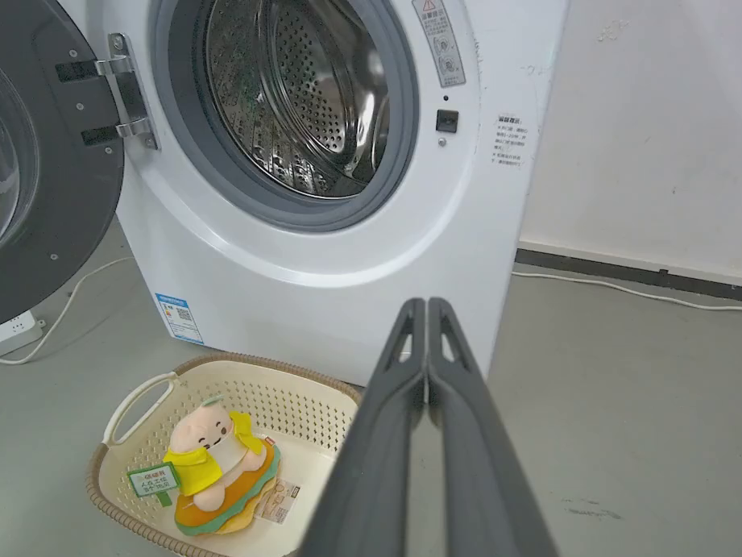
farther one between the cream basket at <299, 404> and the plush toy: cream basket
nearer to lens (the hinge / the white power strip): hinge
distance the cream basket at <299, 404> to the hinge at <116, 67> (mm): 490
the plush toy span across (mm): 133
